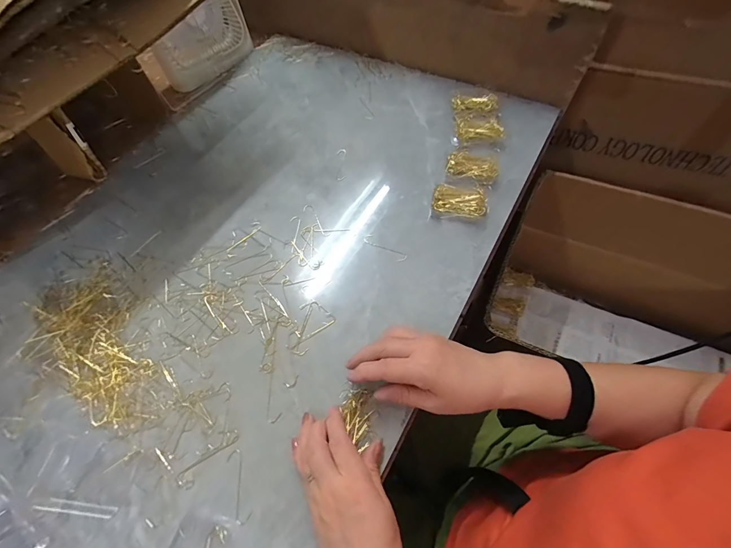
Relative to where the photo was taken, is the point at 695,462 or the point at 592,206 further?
the point at 592,206

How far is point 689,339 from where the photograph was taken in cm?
73.3

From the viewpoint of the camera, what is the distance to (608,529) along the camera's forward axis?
228 millimetres

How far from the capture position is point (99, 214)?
51.7 cm

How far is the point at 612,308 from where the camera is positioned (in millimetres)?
787

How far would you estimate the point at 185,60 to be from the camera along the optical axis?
67.0 cm

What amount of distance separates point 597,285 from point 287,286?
703mm

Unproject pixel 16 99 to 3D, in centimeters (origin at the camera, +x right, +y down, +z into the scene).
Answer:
(-35.4, -17.7, 34.7)

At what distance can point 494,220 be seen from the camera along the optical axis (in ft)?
1.524

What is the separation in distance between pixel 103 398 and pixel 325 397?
247 millimetres

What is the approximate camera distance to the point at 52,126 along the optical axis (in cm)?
48.3

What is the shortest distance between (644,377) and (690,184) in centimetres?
50.8

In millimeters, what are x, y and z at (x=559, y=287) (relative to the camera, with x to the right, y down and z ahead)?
(467, 33, 824)

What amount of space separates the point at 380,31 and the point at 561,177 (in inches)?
16.84

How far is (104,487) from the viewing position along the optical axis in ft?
1.113

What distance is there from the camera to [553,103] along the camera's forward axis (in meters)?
0.590

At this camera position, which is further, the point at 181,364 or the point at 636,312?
the point at 636,312

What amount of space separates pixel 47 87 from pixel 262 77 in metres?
0.394

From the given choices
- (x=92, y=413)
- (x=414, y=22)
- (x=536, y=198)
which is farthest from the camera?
(x=536, y=198)

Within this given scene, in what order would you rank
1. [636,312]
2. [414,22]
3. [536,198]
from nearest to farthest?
[414,22] → [536,198] → [636,312]

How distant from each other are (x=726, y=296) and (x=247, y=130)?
2.995ft

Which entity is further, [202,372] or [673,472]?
[202,372]

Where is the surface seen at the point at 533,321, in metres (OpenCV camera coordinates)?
(0.387, 0.109, 0.787)
